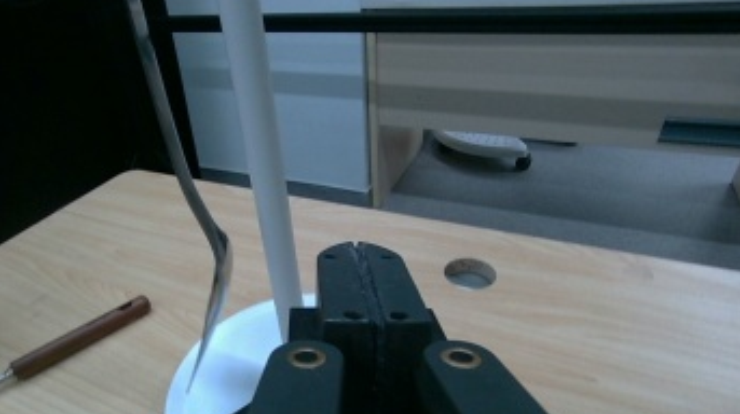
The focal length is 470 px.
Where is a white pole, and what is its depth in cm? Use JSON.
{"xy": [262, 156], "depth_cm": 24.3}
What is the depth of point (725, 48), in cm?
104.3
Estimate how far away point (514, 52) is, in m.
1.254
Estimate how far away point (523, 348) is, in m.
0.379
